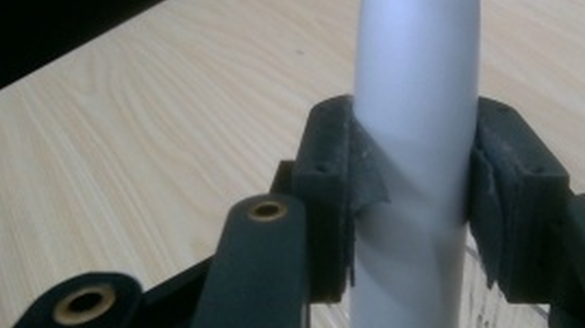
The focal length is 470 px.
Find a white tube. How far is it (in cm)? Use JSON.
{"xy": [414, 107], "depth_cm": 8.4}
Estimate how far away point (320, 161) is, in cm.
7.4
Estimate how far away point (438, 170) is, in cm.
8.6
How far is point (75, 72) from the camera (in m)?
0.433
